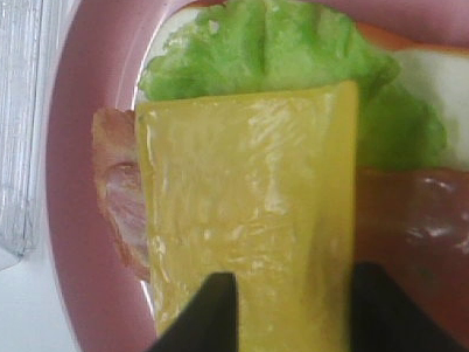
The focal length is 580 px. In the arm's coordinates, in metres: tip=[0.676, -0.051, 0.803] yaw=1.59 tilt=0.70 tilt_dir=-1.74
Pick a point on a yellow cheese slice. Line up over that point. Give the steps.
Yellow cheese slice: at (249, 173)
Going straight down, the gripper lands at: (299, 301)
Error right in the picture ≈ -0.017 m
Error up in the picture ≈ 0.024 m
Picture right, in the arm's axes = (cos(yaw), sin(yaw)) = (cos(1.59), sin(1.59)) = (-0.019, 1.000)
Picture up, in the arm's axes = (-sin(yaw), cos(yaw)) = (-1.000, -0.019)
Move = error right × picture right + error up × picture up = -0.017 × (-0.019, 1.000) + 0.024 × (-1.000, -0.019) = (-0.024, -0.017) m
Target = tip + move = (0.676, -0.051) + (-0.024, -0.017) = (0.652, -0.068) m
Length of the move = √((-0.024)² + (-0.017)²) = 0.029 m
Lined up to begin with (within 0.02 m)? 0.029 ≥ 0.02, so no
